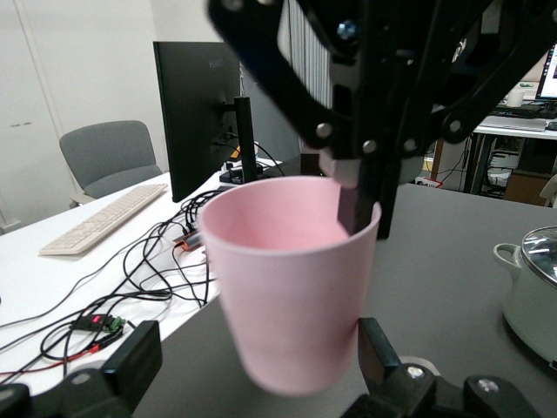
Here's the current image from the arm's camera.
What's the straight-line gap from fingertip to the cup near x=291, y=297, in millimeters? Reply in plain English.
The gap from the gripper tips to the cup near x=291, y=297 is around 52 mm.

